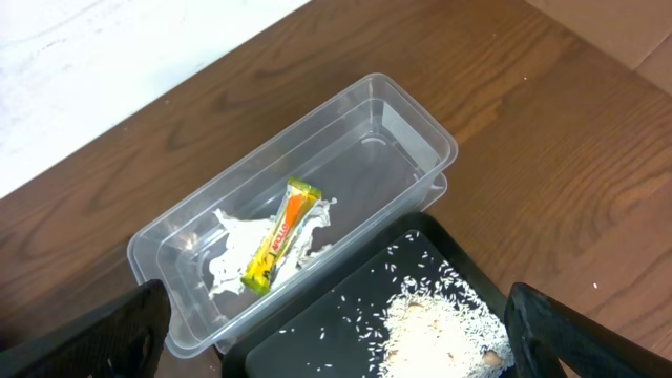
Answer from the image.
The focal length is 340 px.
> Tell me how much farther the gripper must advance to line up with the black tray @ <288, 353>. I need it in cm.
That'd be 18.8 centimeters.
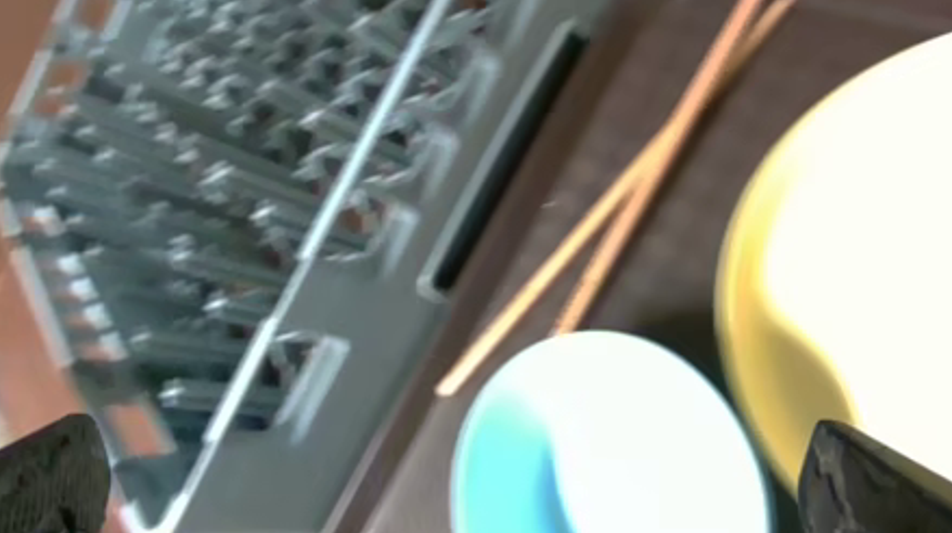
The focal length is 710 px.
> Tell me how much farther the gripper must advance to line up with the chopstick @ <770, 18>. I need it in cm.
That'd be 23.0 centimeters.
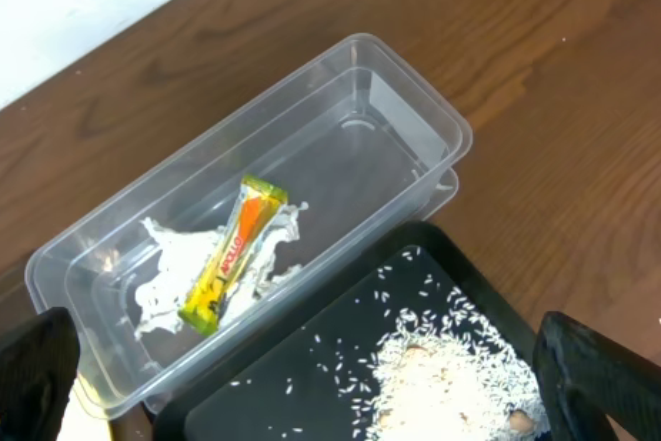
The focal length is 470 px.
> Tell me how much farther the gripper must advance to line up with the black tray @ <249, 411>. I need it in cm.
That'd be 18.6 centimeters.
